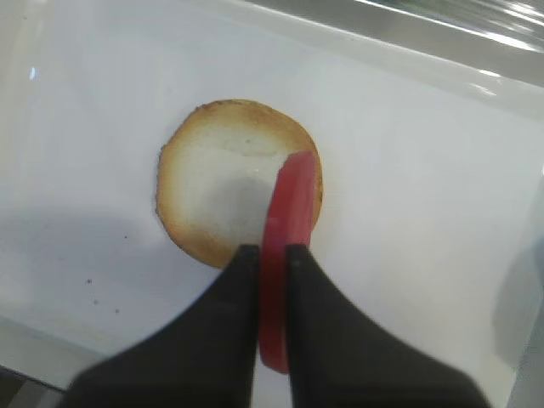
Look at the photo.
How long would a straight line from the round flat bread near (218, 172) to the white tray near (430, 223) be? The round flat bread near (218, 172) and the white tray near (430, 223) are 12.6 centimetres apart.
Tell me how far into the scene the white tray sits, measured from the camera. Relative to the camera, the white tray sits at a depth of 24.2 centimetres.
